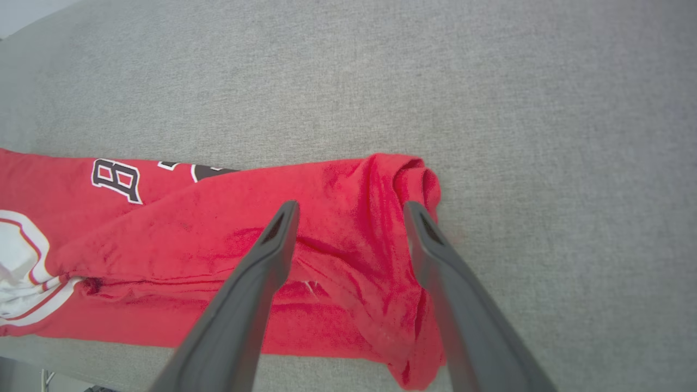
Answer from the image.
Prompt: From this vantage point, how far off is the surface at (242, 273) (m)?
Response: 0.074

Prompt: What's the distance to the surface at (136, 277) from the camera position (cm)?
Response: 19.2

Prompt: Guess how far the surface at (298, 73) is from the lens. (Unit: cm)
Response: 20.9

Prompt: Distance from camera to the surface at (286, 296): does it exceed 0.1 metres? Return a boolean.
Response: true

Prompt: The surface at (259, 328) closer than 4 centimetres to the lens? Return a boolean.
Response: false

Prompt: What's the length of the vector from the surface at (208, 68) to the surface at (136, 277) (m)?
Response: 0.181

